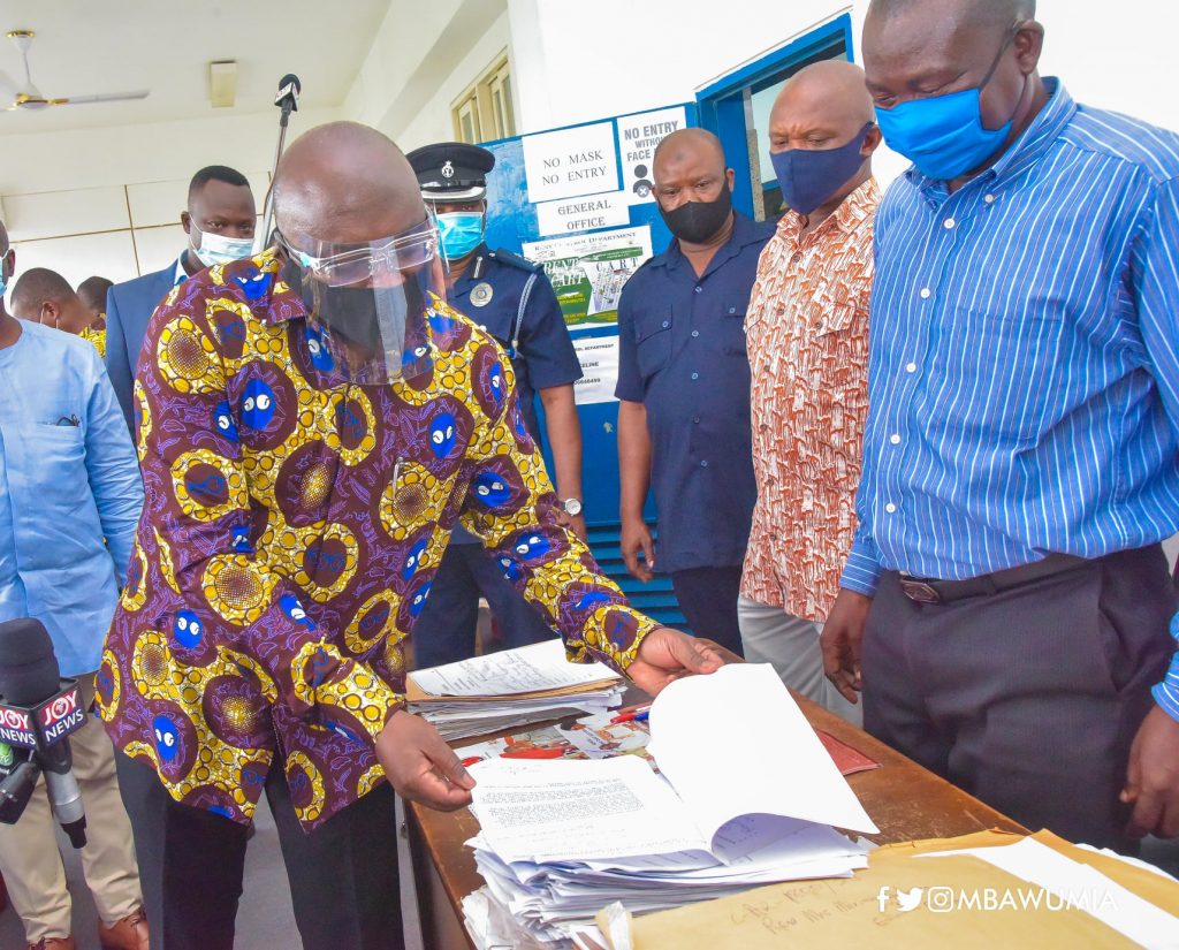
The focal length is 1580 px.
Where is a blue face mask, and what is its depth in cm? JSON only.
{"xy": [944, 130], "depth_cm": 202.6}
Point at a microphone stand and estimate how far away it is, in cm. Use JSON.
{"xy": [284, 118], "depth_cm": 324.7}
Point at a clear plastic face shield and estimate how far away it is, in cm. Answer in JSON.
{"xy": [370, 299], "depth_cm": 196.8}
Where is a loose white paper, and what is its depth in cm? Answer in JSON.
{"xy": [746, 753], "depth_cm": 178.3}
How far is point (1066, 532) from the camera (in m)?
1.955
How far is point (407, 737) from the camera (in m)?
1.836
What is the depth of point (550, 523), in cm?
219.3
